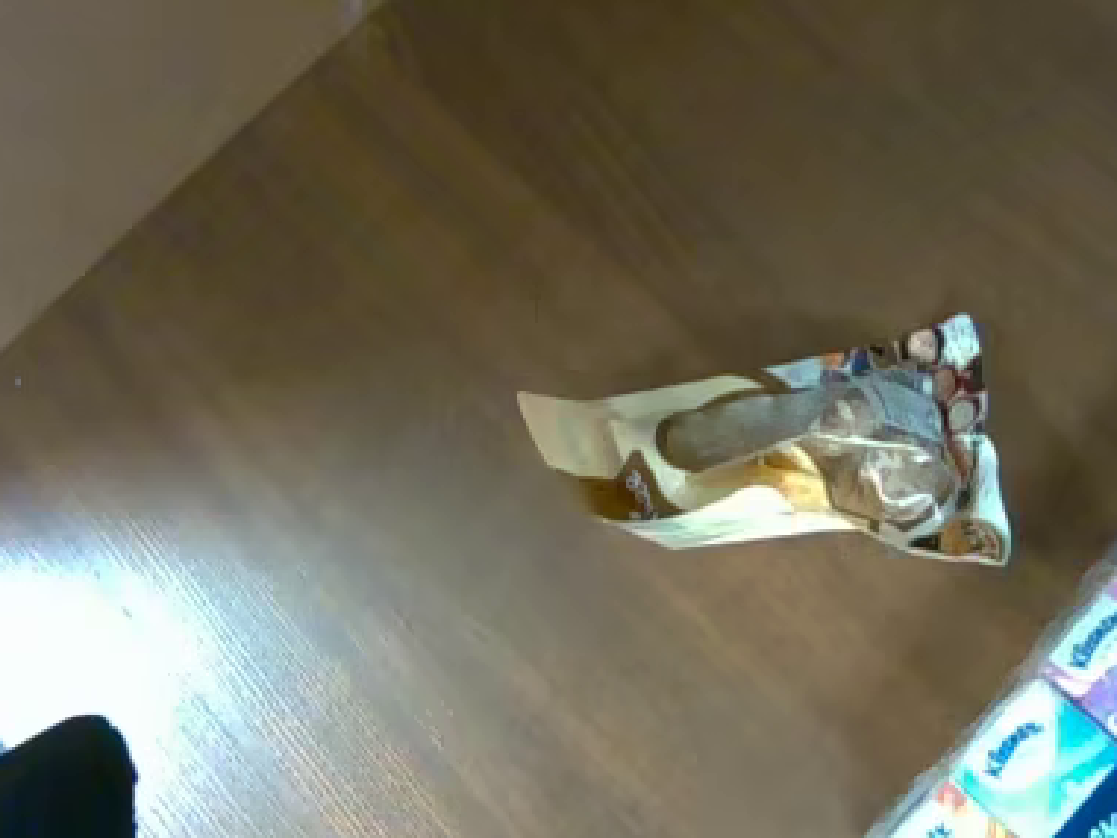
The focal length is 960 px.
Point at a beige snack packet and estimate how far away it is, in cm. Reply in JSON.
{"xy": [830, 442], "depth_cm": 41.0}
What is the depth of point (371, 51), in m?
0.535
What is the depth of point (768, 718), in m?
0.436
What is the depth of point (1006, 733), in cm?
37.0
